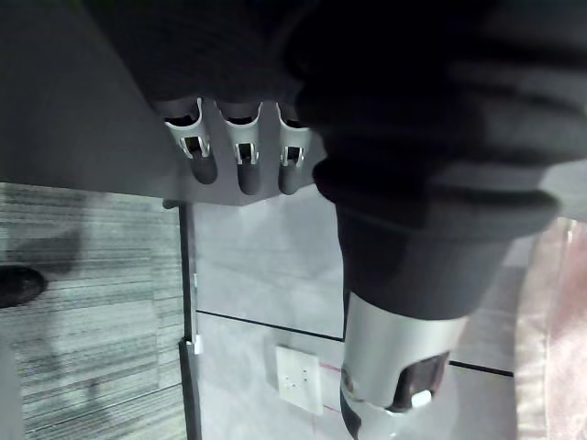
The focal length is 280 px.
Operator: How far are point x=459, y=181 and point x=348, y=281 from each other (inches)?
Robot: 1.4 inches
Operator: Quick one: point x=459, y=384 nearer the lens than point x=120, y=298? Yes or no?
Robot: yes
Operator: Compared with point x=139, y=78, is point x=459, y=181 farther from the camera? Yes or no?
Robot: no
Operator: Give the depth of point x=28, y=232 relative to the camera. I need it in inches.
Robot: 20.3 inches
